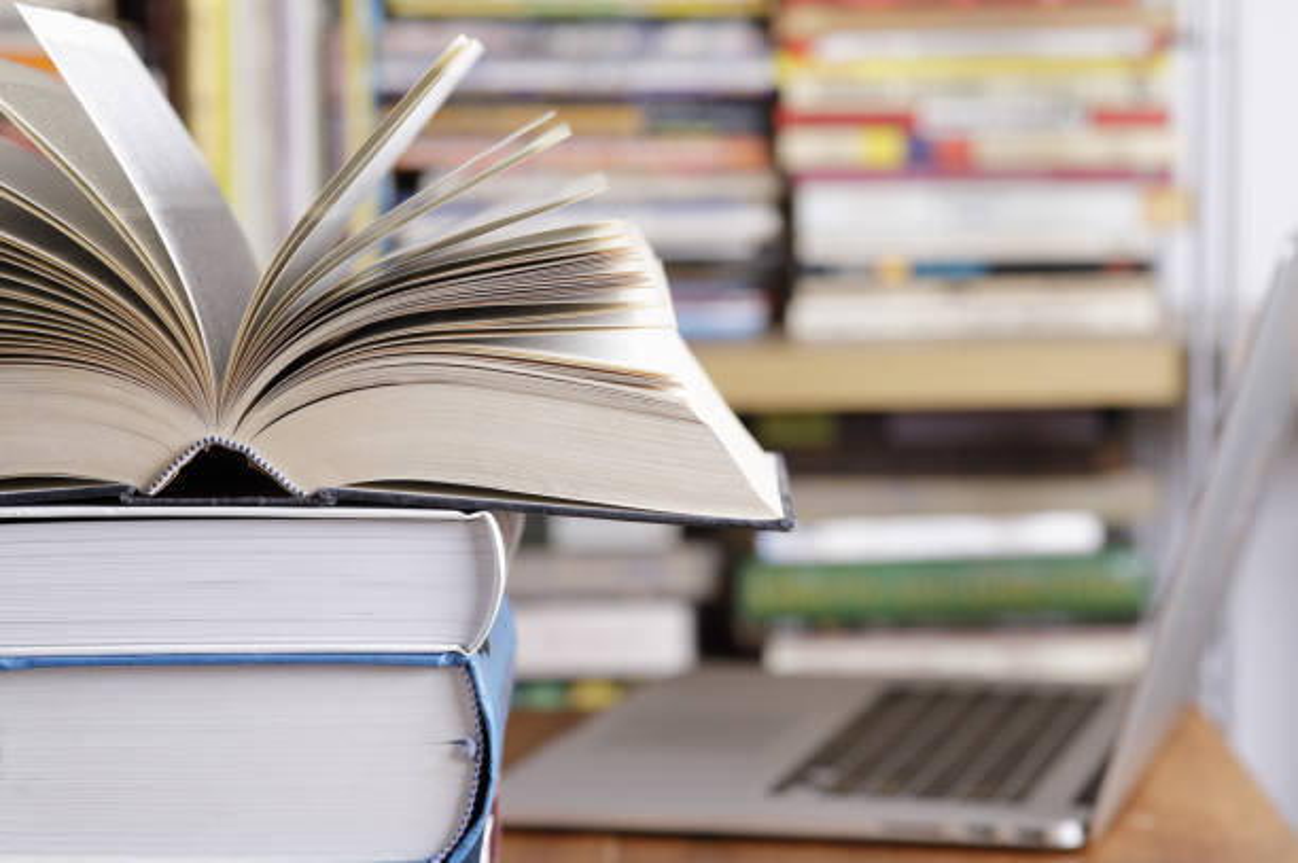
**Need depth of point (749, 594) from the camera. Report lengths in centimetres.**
158.0 centimetres

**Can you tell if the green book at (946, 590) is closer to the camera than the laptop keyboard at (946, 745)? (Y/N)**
N

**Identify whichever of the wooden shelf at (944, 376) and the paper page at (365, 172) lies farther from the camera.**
the wooden shelf

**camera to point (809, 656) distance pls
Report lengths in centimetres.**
158.0 centimetres

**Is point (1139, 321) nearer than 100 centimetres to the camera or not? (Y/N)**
N

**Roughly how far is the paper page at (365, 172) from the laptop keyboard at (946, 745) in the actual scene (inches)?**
15.1 inches

